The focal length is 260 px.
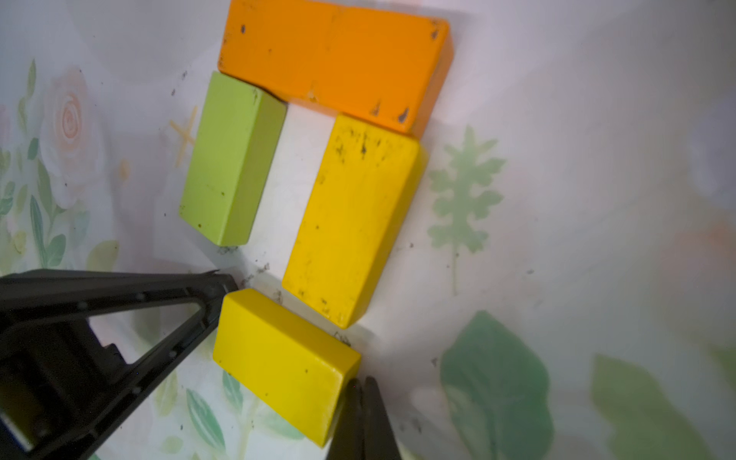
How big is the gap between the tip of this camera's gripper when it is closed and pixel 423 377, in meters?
0.023

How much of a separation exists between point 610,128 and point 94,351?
19.5 centimetres

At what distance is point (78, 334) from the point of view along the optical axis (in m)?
0.105

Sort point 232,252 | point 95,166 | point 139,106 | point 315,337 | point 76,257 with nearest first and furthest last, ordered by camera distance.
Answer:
1. point 315,337
2. point 232,252
3. point 139,106
4. point 95,166
5. point 76,257

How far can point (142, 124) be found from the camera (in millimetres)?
148

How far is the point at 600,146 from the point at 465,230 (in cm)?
3.8

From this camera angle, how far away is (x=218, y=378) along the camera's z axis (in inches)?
5.24

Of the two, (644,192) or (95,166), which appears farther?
(95,166)

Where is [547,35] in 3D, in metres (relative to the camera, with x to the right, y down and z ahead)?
(0.050, -0.051, 0.069)

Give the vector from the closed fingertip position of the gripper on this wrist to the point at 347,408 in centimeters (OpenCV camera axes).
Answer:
(-0.5, -0.3, -1.8)

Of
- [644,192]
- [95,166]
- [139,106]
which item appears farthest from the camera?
[95,166]

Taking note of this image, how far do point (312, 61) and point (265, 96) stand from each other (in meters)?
0.023

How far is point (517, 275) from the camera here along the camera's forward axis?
0.075 metres

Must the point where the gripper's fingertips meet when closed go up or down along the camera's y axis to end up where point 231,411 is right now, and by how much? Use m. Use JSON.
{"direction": "down", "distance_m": 0.031}

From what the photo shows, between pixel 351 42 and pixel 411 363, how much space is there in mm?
99

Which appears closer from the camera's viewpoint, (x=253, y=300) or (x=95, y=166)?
(x=253, y=300)

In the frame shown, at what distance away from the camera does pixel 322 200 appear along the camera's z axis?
0.085 m

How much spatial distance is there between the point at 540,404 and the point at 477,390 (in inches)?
0.66

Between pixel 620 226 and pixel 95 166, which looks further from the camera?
pixel 95 166

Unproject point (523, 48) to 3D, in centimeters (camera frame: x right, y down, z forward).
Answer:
(4.5, -4.9, 7.1)

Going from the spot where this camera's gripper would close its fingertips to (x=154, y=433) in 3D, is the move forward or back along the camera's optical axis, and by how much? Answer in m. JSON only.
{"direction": "forward", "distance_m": 0.067}

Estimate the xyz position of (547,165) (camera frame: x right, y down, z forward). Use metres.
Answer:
(0.051, -0.019, 0.071)

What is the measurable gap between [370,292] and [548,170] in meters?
0.063

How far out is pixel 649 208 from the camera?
2.47 inches

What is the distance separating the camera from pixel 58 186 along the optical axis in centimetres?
19.9

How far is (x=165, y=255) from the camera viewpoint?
0.146 m

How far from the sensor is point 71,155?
0.612 feet
